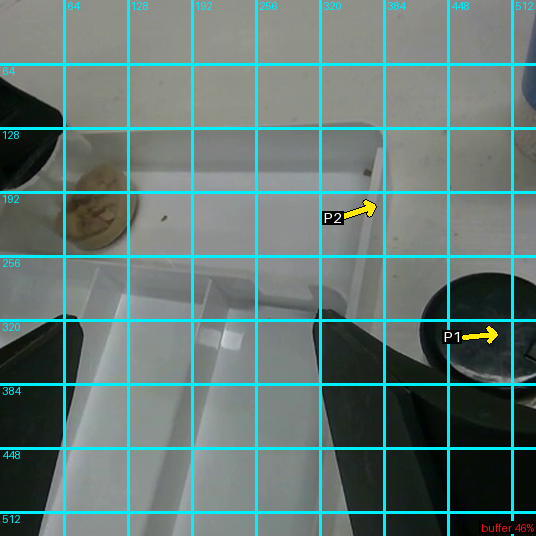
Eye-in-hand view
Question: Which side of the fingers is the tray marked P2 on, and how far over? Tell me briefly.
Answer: Around 8.7 centimetres right.

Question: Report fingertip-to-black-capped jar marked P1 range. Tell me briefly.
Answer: Roughly 8.9 centimetres.

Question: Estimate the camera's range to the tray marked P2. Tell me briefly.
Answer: Roughly 24.8 centimetres from the viewpoint.

